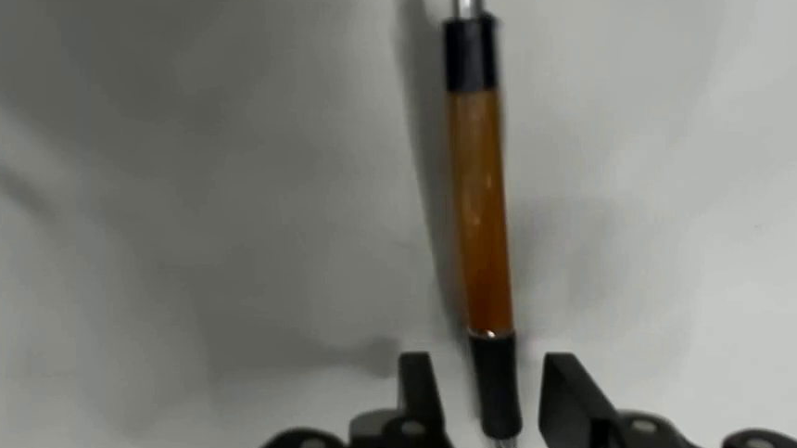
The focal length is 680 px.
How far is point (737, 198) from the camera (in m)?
0.187
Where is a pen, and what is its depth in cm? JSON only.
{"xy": [480, 210], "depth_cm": 16.4}
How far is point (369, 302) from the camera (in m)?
0.182
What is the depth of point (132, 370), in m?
0.179
